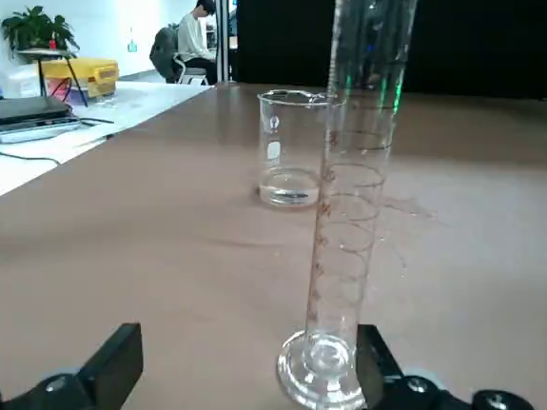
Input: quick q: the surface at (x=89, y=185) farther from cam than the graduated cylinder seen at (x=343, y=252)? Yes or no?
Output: yes
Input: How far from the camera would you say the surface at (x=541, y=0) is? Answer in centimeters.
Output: Close to 116.1cm.
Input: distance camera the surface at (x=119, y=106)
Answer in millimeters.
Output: About 932mm.
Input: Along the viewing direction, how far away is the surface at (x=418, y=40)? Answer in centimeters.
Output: Close to 124.5cm.
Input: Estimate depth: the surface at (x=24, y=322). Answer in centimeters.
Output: The camera is 25.6cm from the surface at (x=24, y=322).
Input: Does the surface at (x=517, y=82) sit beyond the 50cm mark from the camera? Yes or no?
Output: yes
